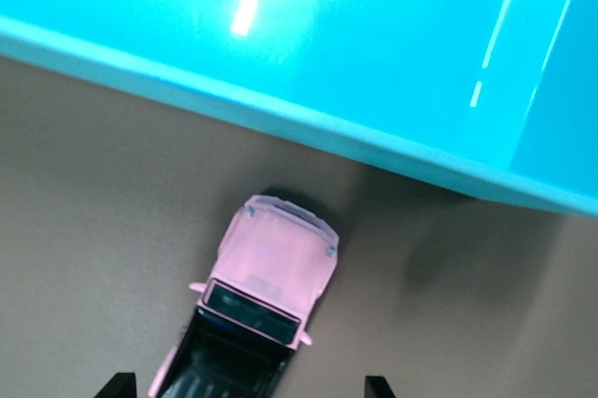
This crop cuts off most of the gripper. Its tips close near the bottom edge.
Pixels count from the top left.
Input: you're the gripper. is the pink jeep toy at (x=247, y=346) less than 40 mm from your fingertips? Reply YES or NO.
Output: YES
